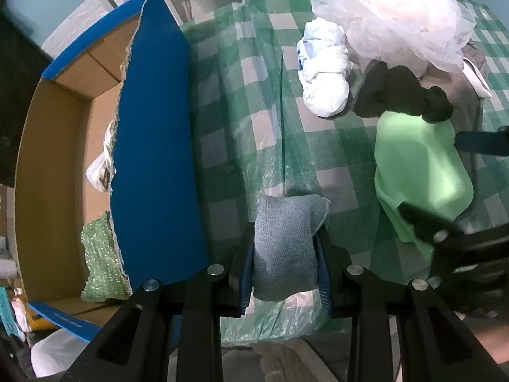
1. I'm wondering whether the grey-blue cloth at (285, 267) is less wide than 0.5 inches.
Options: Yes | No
No
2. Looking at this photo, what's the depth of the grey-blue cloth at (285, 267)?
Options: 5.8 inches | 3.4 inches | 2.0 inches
3.4 inches
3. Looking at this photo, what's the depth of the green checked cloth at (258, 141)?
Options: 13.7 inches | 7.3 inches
7.3 inches
